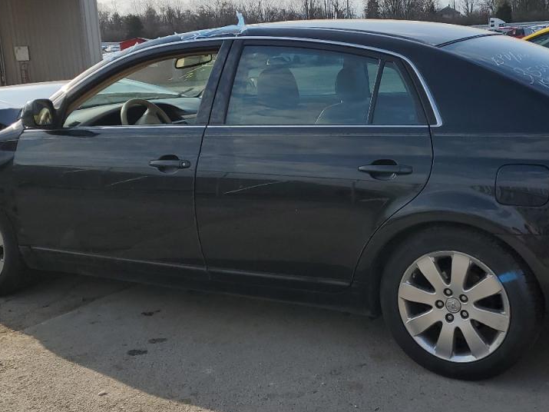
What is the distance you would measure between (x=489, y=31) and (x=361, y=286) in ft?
5.99

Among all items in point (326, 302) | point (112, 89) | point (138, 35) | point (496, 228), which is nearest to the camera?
point (496, 228)

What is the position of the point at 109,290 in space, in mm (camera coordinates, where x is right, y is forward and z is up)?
(-1074, 5072, -556)

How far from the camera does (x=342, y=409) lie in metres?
3.33

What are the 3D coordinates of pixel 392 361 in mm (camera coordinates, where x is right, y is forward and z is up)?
(593, 3748, -780)

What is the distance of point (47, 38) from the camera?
26.7 meters

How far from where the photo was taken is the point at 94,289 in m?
5.12

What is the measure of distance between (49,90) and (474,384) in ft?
14.1

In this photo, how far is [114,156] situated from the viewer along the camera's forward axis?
4296 mm

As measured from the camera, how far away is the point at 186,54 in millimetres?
4225

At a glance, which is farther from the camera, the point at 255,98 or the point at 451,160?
the point at 255,98

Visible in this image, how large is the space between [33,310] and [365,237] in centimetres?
231

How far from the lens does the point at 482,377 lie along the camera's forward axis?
3402mm

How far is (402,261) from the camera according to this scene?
11.4 feet

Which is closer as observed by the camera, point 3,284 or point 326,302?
point 326,302

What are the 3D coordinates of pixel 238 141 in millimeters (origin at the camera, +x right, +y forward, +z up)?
(-181, 3894, 328)

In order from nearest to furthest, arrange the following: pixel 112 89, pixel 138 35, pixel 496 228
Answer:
pixel 496 228, pixel 112 89, pixel 138 35

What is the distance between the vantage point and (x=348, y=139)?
3.59 metres

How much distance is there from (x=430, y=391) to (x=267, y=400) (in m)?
0.75

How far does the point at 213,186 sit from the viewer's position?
3.95 meters

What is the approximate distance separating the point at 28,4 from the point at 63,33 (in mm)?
1942

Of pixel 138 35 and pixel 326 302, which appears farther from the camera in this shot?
pixel 138 35

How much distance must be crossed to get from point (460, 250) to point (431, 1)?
6070 centimetres
